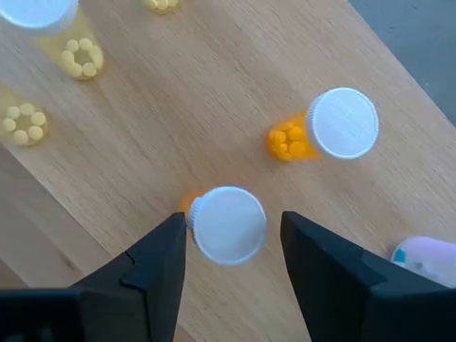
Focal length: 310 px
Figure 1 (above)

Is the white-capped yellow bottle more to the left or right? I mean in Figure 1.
left
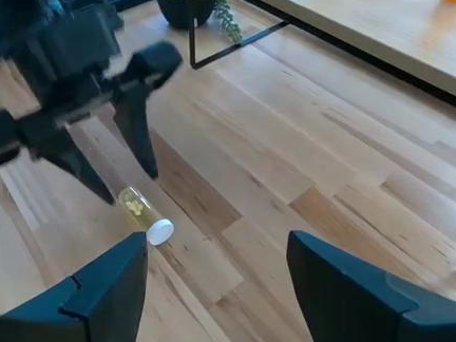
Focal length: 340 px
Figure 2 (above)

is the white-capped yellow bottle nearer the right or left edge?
left
